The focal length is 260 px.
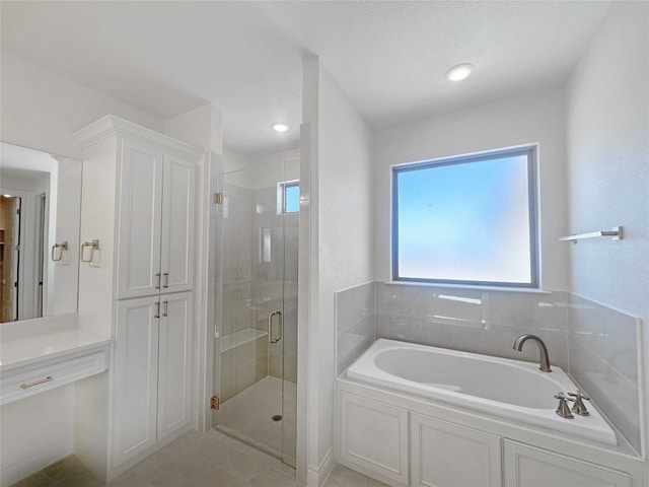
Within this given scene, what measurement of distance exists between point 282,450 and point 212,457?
49cm

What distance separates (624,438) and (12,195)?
3.59 m

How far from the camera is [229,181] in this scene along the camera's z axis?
222 cm

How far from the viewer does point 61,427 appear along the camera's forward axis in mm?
1785

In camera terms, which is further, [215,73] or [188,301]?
[188,301]

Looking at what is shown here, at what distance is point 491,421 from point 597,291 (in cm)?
94

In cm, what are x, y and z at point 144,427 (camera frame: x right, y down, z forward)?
(-125, 128, 181)

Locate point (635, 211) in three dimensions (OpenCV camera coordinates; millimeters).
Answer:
(1362, -140, 1143)

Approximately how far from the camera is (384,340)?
247 cm

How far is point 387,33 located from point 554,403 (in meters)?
2.53

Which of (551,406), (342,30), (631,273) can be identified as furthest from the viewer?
(551,406)

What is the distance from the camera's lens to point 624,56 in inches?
47.4

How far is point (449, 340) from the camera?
229 centimetres

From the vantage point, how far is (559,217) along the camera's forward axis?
196cm

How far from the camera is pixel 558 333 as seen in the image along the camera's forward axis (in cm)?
193

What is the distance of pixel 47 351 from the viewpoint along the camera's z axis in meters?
1.45

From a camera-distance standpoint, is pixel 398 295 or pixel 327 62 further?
pixel 398 295

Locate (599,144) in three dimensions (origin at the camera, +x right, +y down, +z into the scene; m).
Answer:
(1.51, -0.54, 1.43)

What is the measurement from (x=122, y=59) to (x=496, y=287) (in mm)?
3171

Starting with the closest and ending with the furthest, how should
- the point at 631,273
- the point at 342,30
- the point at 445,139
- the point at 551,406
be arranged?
the point at 631,273, the point at 342,30, the point at 551,406, the point at 445,139

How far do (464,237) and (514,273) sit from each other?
0.47 meters

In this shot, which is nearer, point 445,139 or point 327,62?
point 327,62

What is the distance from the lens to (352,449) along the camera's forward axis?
174cm
